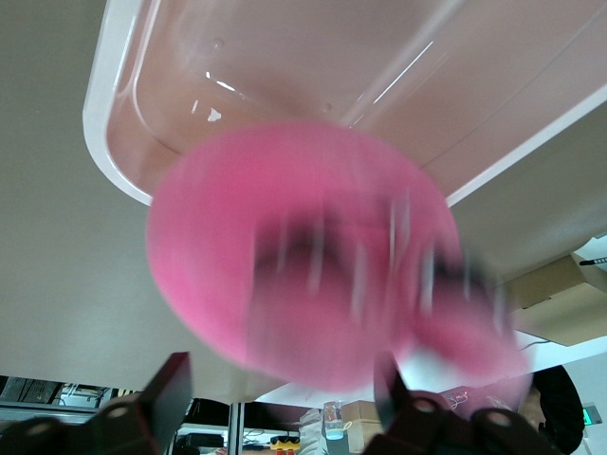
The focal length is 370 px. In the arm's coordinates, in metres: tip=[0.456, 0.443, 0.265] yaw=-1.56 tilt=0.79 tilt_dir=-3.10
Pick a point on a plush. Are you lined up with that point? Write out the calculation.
Plush: at (283, 375)
Where the gripper would land if lowered straight down: (281, 362)
Gap right in the image ≈ 0.000 m
Gap up in the image ≈ 0.001 m
Image right, in the arm's axes = (cos(yaw), sin(yaw)) = (cos(-1.56), sin(-1.56)) = (0.011, -1.000)
Image up, in the arm's axes = (-sin(yaw), cos(yaw)) = (1.000, 0.011)
Move = gap right * image right + gap up * image up = 0.000 * (0.011, -1.000) + 0.001 * (1.000, 0.011) = (0.001, 0.000) m
New position = tip + move = (0.456, 0.443) + (0.001, 0.000) = (0.457, 0.443) m
Length of the move = sqrt(0.001^2 + 0.000^2) = 0.001 m
Lined up (within 0.02 m)? 0.001 < 0.02, so yes
